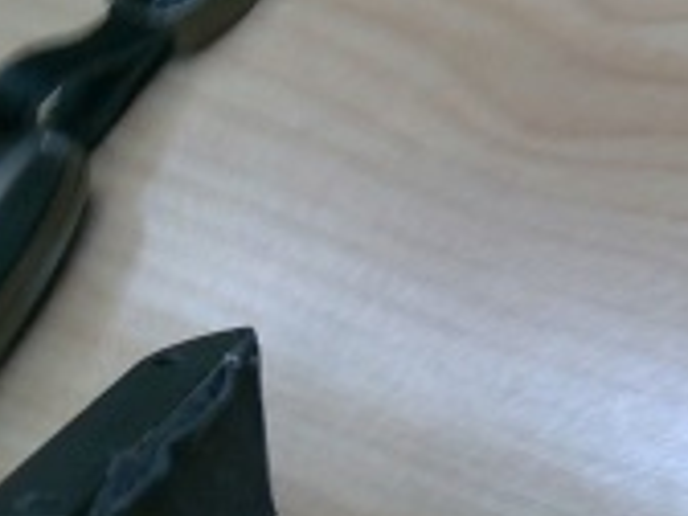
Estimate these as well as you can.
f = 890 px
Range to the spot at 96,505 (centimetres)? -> 6.7
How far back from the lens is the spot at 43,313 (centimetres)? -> 14.8
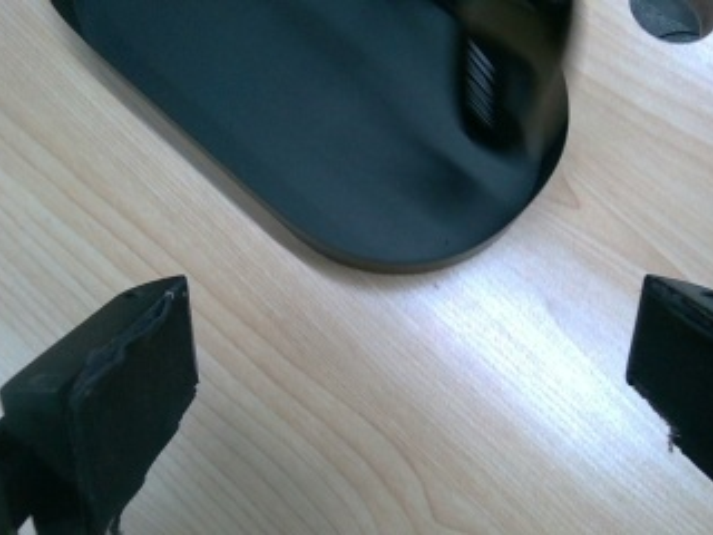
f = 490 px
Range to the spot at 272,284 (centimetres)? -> 23.8
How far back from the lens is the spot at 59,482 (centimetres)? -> 6.1
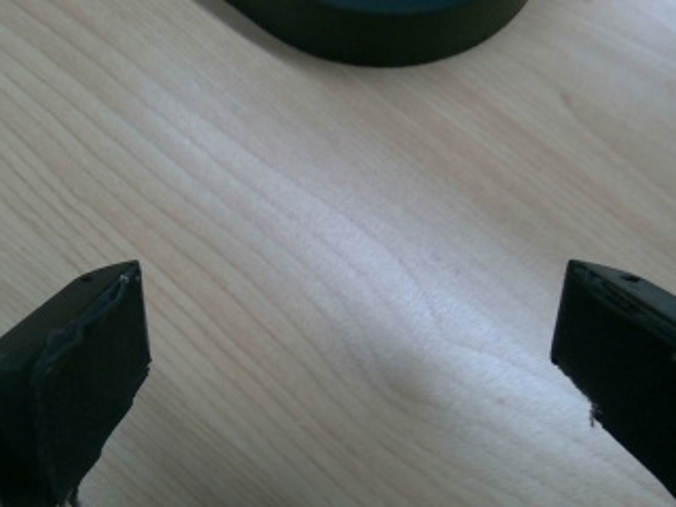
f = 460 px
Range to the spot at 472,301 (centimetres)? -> 16.7
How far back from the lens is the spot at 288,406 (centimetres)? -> 15.4
